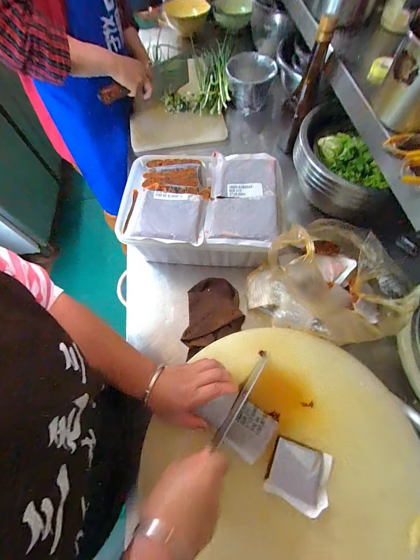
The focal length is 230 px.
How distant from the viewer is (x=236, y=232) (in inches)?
16.96

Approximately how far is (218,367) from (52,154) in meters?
1.688

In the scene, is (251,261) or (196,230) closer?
(196,230)

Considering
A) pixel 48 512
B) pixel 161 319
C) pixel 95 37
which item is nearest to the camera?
pixel 48 512

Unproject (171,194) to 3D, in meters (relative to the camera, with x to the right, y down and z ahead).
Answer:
(-0.077, -0.173, 0.469)

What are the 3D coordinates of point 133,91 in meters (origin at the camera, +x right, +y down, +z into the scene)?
(-0.214, -0.526, 0.647)

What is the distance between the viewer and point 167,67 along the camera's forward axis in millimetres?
776

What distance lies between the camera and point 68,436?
0.641ft

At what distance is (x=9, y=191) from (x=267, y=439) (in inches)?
80.11

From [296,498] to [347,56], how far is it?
2.926ft

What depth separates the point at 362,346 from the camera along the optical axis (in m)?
0.466

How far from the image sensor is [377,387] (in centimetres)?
37.3

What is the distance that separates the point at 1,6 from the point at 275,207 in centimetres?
62.9

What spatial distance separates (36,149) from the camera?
140.5 cm

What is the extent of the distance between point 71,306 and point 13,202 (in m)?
1.787

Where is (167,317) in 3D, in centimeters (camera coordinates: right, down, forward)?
(-9.1, 8.0, 49.8)

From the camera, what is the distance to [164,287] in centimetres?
52.7

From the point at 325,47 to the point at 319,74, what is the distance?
0.066 meters

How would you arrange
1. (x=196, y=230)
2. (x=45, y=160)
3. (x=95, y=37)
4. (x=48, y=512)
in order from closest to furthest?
(x=48, y=512) < (x=196, y=230) < (x=95, y=37) < (x=45, y=160)

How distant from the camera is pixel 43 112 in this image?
691mm

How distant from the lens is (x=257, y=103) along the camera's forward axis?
0.767 metres

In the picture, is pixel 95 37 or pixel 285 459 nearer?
pixel 285 459

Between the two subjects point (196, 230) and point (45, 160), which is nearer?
point (196, 230)
